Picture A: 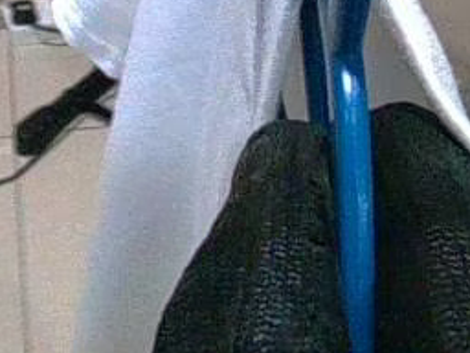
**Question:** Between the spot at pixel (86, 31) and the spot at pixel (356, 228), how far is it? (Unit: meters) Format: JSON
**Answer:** {"result_m": 0.244}

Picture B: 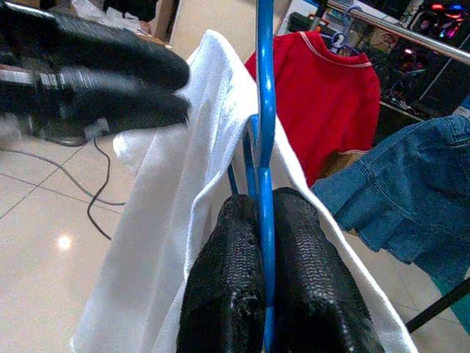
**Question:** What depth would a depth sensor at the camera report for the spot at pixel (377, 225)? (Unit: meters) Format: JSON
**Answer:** {"result_m": 0.711}

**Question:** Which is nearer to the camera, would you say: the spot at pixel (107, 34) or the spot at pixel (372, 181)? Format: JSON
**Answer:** {"result": "spot at pixel (107, 34)"}

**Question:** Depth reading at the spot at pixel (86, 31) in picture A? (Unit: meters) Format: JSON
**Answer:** {"result_m": 0.299}

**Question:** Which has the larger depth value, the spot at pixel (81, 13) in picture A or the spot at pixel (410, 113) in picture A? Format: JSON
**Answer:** {"result": "spot at pixel (81, 13) in picture A"}

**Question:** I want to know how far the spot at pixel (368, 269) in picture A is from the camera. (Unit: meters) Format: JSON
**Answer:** {"result_m": 0.073}

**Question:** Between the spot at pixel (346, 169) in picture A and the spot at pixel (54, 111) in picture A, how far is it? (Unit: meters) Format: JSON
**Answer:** {"result_m": 0.983}

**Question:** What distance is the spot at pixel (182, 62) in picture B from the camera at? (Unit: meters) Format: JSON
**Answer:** {"result_m": 0.143}

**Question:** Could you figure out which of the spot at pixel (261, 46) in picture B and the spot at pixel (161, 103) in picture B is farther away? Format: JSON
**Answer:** {"result": "spot at pixel (161, 103) in picture B"}

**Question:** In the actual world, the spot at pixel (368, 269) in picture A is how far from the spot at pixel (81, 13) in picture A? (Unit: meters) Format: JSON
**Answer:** {"result_m": 0.248}

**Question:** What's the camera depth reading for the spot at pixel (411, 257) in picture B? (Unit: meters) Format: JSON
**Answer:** {"result_m": 0.726}

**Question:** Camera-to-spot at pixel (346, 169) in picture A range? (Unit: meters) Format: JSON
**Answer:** {"result_m": 0.079}

